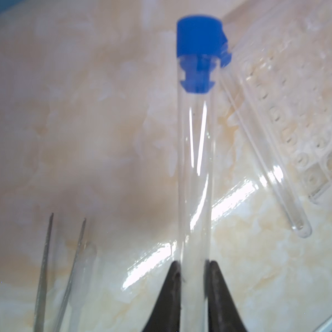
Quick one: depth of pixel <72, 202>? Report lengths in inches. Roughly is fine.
Looks like 5 inches.
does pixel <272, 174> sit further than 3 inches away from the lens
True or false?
True.
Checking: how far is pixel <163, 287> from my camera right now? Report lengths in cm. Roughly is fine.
I'd estimate 8 centimetres.
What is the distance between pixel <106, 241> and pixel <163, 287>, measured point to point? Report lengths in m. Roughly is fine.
Close to 0.07 metres.
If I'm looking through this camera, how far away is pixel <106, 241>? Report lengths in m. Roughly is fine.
That's 0.14 metres.
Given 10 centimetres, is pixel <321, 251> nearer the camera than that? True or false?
False.
